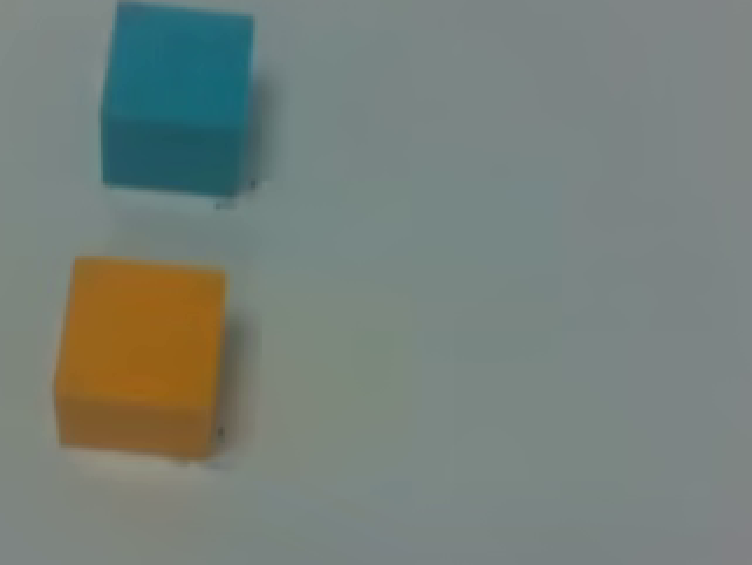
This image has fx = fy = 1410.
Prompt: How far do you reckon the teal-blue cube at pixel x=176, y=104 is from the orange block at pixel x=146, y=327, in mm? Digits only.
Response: 70

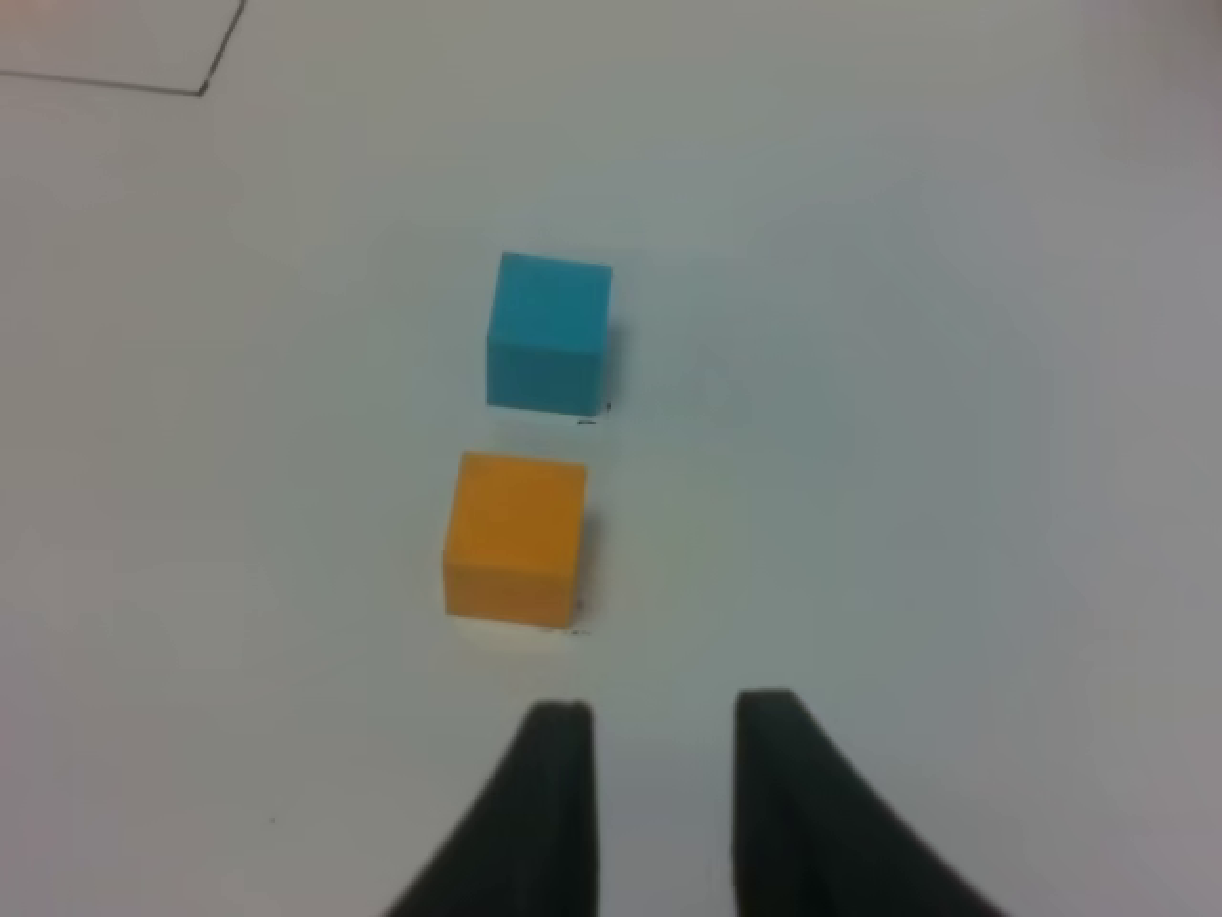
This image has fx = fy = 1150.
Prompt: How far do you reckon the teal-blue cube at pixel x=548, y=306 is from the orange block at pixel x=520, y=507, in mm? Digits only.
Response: 82

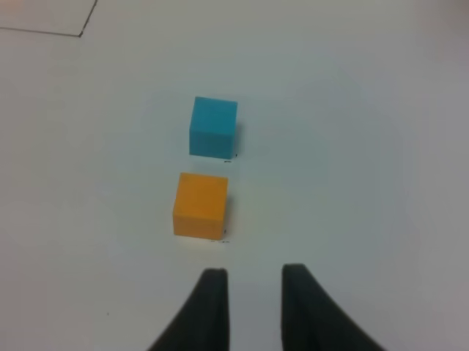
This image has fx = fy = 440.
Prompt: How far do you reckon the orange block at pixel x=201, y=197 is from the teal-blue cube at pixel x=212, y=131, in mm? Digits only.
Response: 68

